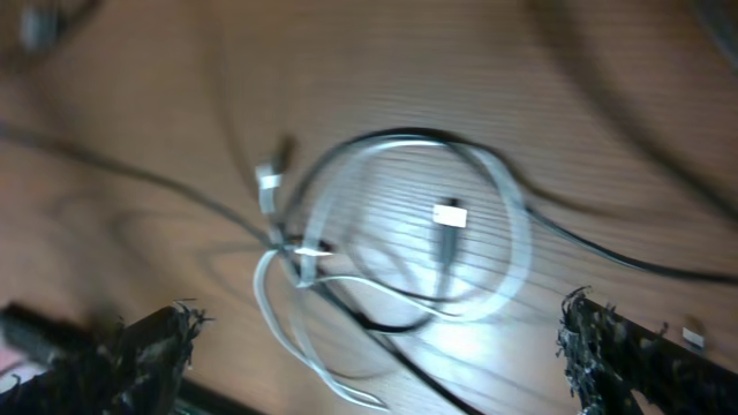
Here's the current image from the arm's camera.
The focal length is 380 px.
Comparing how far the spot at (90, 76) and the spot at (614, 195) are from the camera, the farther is the spot at (90, 76).
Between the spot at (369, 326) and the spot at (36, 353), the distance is 46.4 cm.
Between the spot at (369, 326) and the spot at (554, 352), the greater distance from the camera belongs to the spot at (369, 326).
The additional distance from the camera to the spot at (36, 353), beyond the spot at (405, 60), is 25.1 cm.
